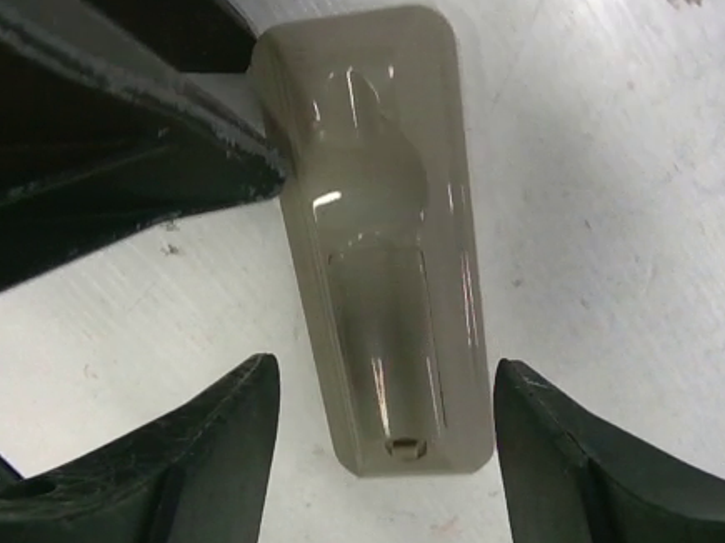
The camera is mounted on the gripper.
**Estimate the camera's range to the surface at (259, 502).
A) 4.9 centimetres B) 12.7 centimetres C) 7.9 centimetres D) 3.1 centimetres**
B

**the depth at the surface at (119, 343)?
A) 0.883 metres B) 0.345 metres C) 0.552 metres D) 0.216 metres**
D

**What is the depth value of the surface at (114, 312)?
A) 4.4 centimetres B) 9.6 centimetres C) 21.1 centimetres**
C

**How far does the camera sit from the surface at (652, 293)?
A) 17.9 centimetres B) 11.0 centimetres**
A

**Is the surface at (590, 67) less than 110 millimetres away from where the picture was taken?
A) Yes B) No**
B

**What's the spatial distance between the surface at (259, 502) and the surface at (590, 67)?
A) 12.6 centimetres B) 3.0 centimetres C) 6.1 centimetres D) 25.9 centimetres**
A

